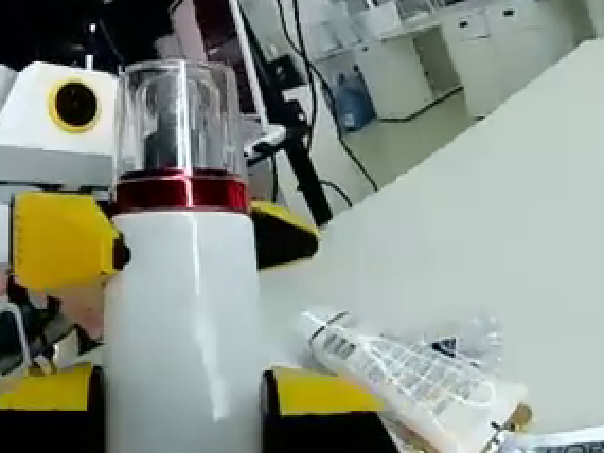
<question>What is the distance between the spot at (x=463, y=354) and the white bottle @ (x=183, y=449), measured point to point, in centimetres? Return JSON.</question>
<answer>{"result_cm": 24.0}</answer>
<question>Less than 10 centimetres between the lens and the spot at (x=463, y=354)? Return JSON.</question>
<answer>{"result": false}</answer>
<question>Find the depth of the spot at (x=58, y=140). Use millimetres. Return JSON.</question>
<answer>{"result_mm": 183}</answer>
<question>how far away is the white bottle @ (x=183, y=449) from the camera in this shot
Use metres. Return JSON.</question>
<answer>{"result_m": 0.087}</answer>
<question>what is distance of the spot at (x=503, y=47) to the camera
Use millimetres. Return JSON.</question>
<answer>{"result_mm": 2431}</answer>
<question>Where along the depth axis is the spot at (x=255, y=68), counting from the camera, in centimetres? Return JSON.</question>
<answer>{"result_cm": 49.9}</answer>
